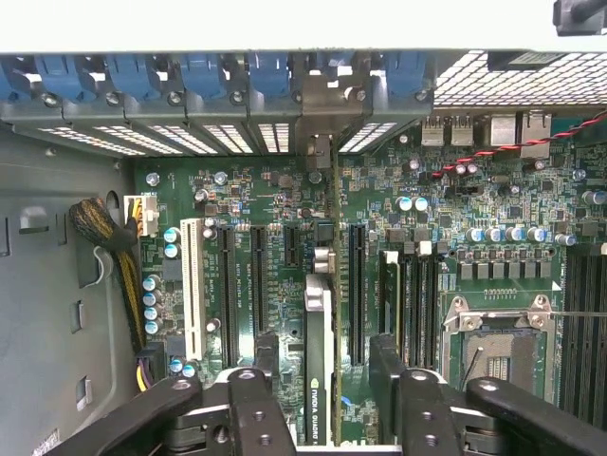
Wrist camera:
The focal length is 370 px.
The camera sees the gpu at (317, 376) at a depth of 6.9 in.
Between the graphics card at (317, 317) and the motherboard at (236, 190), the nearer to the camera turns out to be the graphics card.
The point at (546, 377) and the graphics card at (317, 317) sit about 7.3 in from each other.
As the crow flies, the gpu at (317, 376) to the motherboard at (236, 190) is 4.8 in.
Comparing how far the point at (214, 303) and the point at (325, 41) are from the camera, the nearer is the point at (325, 41).
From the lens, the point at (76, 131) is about 5.6 in away.
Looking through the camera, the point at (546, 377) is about 9.8 in away.
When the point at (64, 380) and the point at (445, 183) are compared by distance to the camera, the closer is the point at (64, 380).
